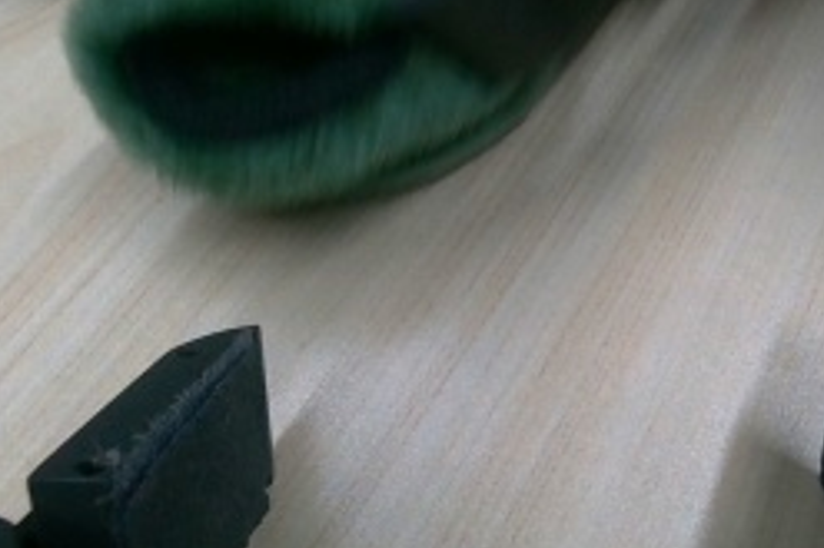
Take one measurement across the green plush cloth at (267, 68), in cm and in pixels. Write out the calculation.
True size ≈ 5.3 cm
Edges: (74, 68), (466, 68)
Size in pixels = 466 - 74 = 392 px
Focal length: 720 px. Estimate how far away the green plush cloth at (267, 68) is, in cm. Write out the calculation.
Distance from the camera = focal length * true size / size in pixels = 720 * 5.3 / 392 = 9.7 cm
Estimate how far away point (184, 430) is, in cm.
6.8
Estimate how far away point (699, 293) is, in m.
0.12
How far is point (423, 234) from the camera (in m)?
0.12
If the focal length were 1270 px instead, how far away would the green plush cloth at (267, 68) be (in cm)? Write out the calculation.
Distance from the camera = focal length * true size / size in pixels = 1270 * 5.3 / 392 = 17.2 cm
